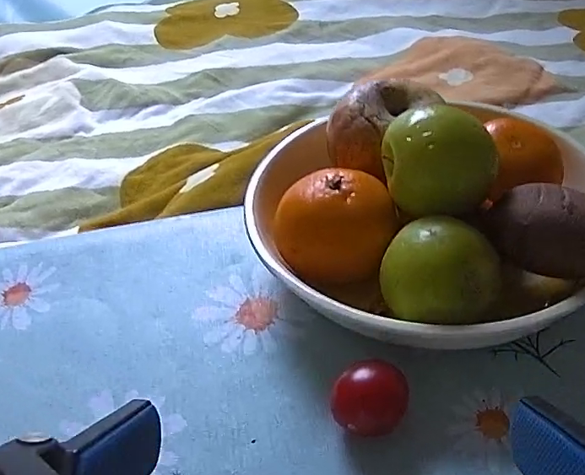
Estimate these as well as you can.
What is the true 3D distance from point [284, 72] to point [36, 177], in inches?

15.6 in

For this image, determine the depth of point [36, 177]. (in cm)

79.9 cm

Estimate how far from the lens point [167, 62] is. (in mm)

1001 mm

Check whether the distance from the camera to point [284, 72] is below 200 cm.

yes

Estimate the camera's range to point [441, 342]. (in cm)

25.1 cm

